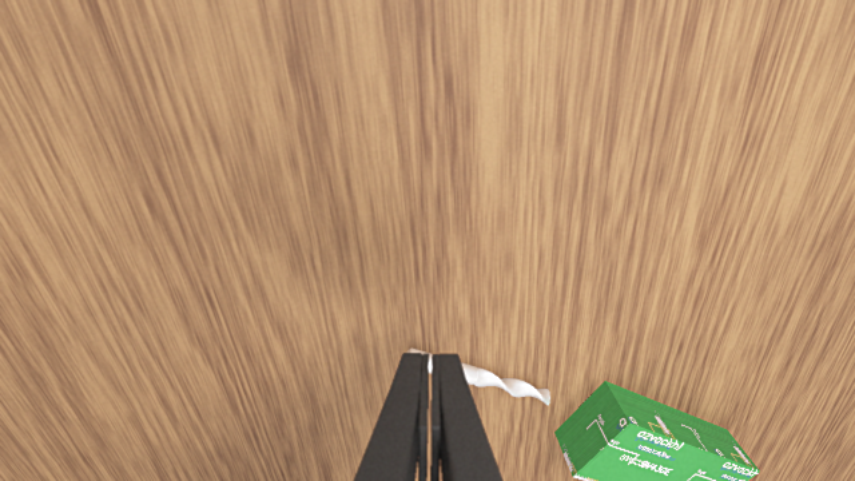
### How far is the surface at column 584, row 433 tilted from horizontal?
~90 degrees

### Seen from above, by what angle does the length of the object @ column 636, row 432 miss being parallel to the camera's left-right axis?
~31 degrees

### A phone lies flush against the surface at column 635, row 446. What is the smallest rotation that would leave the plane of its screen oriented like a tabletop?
~0 degrees

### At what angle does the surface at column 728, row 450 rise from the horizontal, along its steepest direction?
~90 degrees

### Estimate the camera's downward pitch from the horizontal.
~59 degrees

